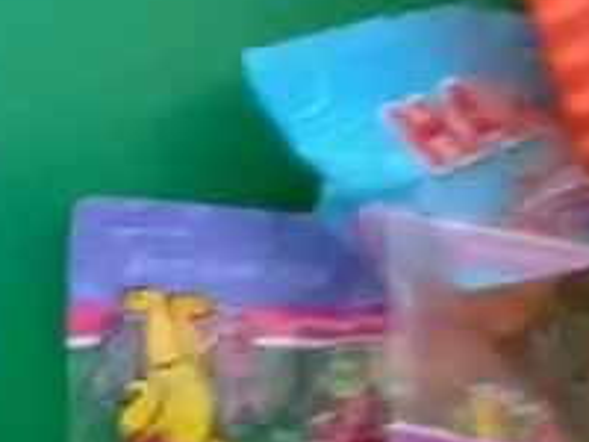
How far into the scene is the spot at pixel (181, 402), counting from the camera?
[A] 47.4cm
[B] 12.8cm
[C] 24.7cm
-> [B]
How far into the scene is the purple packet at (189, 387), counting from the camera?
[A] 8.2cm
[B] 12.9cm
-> [B]
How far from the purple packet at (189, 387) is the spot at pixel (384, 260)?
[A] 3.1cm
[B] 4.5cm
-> [A]
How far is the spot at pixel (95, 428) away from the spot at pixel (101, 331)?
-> 1.3cm.
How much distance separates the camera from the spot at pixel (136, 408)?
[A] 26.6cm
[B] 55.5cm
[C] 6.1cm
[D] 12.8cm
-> [D]
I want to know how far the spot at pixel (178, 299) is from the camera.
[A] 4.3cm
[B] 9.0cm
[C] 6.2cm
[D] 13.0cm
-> [D]
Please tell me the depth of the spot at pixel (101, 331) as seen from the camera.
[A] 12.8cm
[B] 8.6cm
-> [A]
